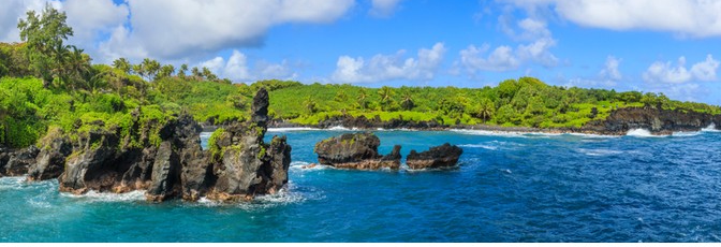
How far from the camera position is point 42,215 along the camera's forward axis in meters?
41.6

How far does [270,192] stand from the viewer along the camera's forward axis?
51.0 metres

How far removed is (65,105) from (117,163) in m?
31.2

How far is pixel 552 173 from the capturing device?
224ft

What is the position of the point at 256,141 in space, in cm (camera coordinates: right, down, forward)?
(-985, 168, 5040)

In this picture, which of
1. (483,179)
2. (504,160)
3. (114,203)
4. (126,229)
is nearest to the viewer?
(126,229)

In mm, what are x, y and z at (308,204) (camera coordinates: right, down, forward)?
(-4703, 7284, 48041)

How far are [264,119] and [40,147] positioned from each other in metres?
27.1

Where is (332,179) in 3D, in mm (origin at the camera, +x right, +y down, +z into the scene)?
(-3320, 6515, 61886)

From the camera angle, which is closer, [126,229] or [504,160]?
[126,229]

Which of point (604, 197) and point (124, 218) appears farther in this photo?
point (604, 197)

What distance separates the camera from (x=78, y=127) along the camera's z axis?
5766 centimetres

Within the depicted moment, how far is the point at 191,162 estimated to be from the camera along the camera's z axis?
4899cm

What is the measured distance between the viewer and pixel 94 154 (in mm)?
49827

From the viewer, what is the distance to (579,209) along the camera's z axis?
48.3m

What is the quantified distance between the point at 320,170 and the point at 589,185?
3166cm

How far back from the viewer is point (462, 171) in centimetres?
6972

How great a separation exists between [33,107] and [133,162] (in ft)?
98.4

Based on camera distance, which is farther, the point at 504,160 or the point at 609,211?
the point at 504,160

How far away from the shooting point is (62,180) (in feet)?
164

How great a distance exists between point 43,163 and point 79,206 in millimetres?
15087

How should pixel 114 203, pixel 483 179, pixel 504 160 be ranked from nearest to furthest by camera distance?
pixel 114 203 < pixel 483 179 < pixel 504 160

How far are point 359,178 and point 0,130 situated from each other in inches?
1768
